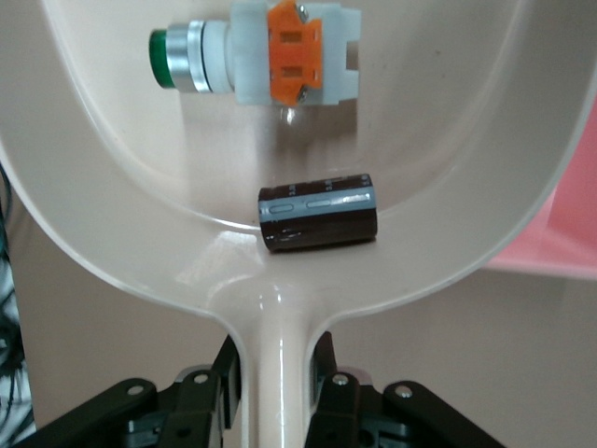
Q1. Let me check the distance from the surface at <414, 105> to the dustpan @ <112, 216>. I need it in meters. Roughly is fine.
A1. 0.14

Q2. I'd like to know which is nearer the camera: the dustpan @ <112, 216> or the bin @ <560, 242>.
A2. dustpan

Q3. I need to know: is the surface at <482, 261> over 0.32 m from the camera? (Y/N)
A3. N

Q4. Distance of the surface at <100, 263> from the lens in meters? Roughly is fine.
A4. 0.14

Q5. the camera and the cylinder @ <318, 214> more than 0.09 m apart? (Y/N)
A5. Y

